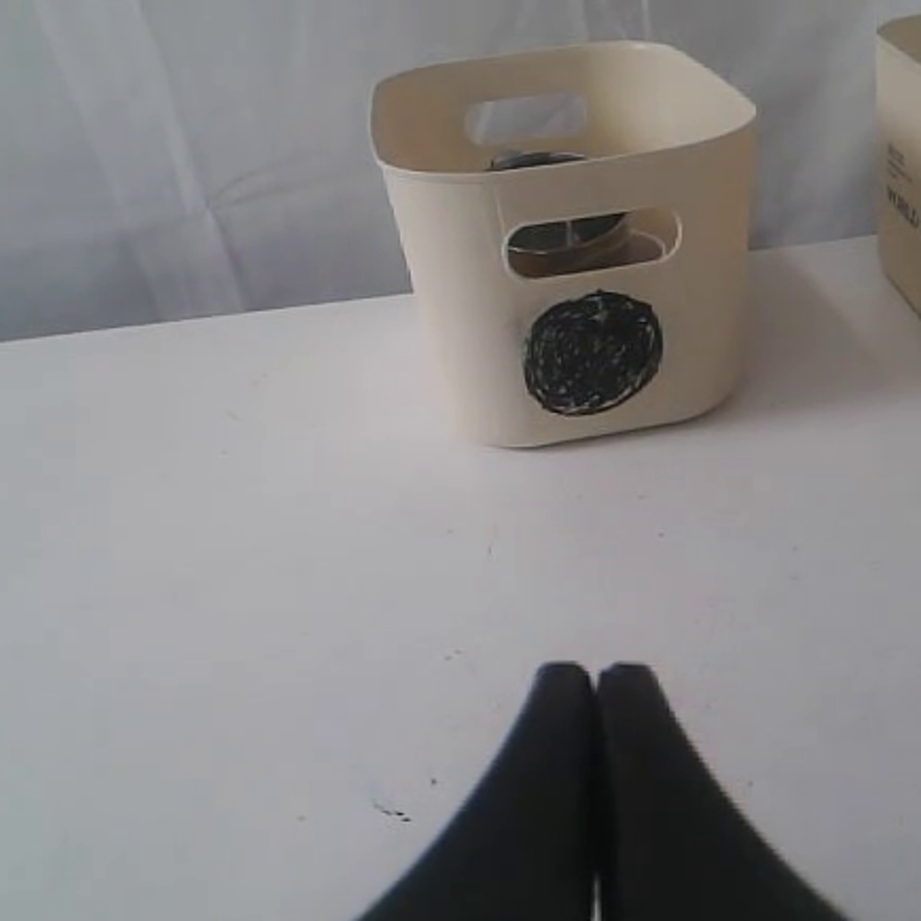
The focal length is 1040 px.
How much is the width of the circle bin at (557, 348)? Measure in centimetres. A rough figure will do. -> 16
